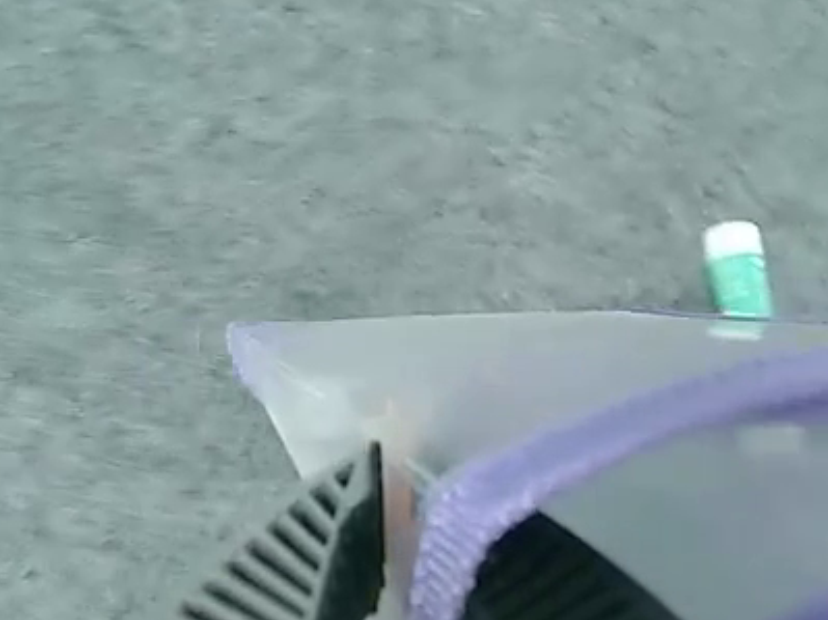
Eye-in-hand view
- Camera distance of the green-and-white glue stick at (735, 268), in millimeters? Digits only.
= 333
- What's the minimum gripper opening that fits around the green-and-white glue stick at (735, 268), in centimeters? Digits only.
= 2.1
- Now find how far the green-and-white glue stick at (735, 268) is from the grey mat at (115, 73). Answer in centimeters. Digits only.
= 23.2
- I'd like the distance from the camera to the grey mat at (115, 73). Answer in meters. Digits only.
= 0.336
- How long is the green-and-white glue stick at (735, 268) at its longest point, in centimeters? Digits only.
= 3.6
